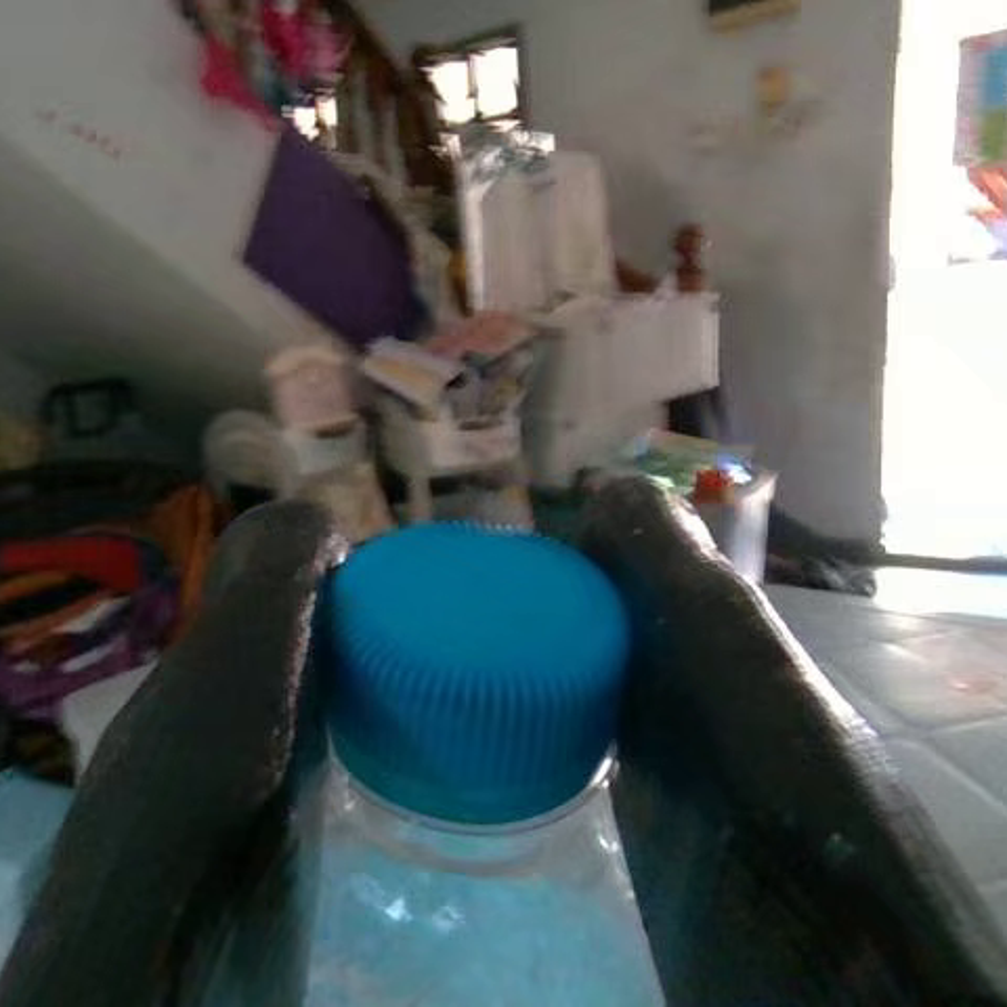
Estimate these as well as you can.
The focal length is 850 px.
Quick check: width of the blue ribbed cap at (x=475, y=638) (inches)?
Something like 1.0 in.
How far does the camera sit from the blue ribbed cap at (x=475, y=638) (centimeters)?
About 7.4 cm.
